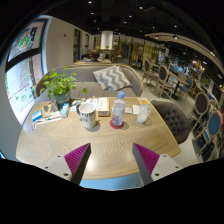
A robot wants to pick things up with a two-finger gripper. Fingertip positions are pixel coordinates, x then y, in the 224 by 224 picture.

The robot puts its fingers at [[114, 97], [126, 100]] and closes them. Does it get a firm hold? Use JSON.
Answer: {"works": true}

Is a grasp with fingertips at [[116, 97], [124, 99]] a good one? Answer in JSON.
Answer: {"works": true}

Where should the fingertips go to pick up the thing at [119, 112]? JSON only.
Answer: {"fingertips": [[114, 97], [126, 100]]}

